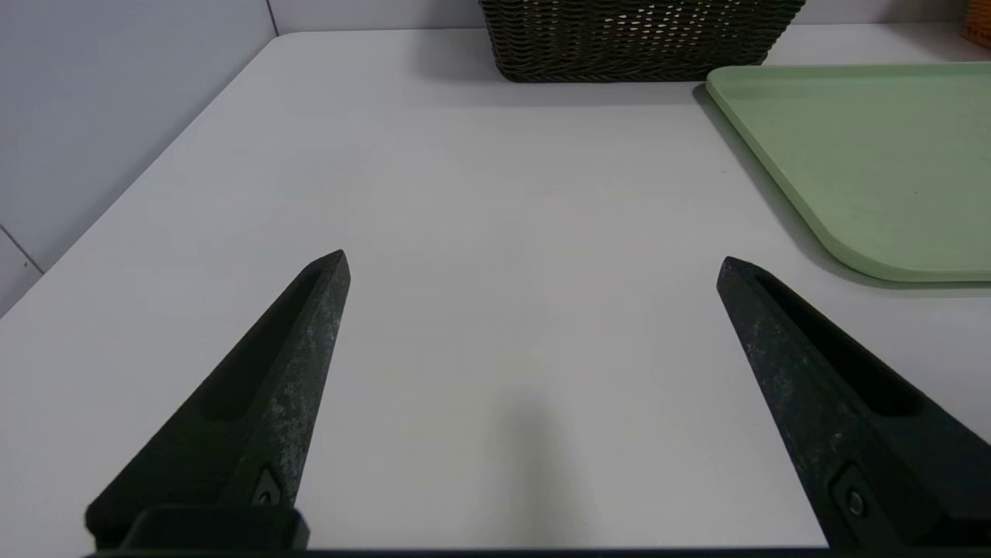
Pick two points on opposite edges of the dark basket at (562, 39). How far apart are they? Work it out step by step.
Real size ≈ 24.1 cm
Edge pixels: (491, 41), (775, 41)
Size in the image = 775 - 491 = 284 px
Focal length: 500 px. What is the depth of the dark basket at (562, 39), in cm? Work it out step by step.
Depth = focal length · real size / size in the image = 500 · 24.1 / 284 = 42.4 cm
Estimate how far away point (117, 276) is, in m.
0.269
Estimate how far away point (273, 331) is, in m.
0.090
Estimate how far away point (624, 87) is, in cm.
43.7
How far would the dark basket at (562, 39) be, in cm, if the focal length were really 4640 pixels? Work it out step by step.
Depth = focal length · real size / size in the image = 4640 · 24.1 / 284 = 393.7 cm
